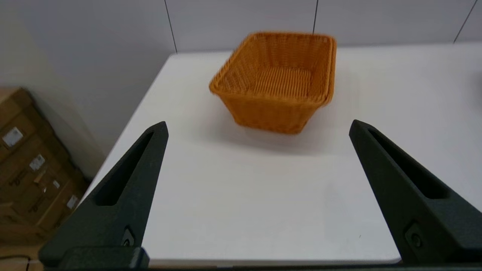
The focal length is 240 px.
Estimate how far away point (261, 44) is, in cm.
58.0
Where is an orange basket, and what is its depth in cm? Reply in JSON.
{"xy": [277, 80], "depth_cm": 56.5}
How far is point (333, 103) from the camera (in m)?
0.497
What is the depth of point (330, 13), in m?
0.650
